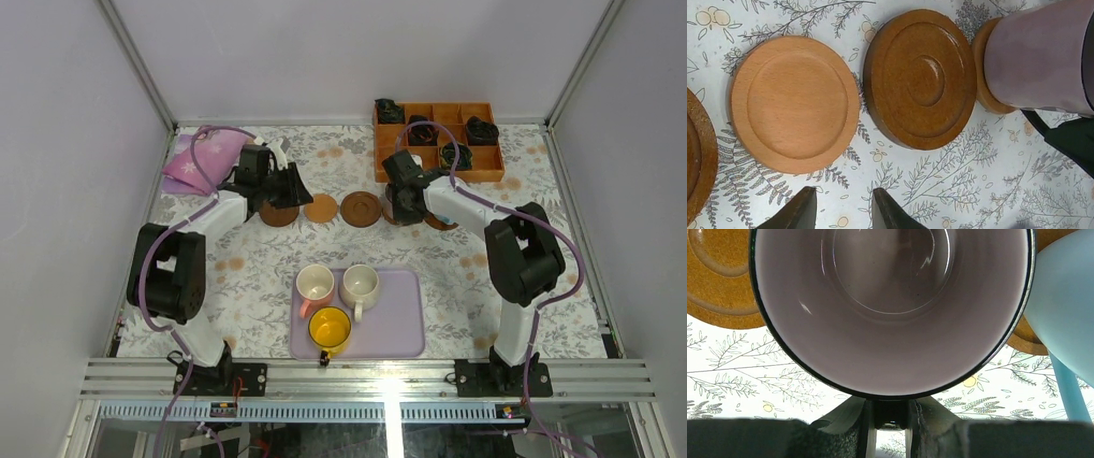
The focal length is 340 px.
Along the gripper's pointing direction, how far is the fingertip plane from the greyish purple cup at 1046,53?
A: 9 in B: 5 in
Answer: B
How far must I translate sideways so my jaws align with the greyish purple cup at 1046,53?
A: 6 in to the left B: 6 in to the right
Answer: B
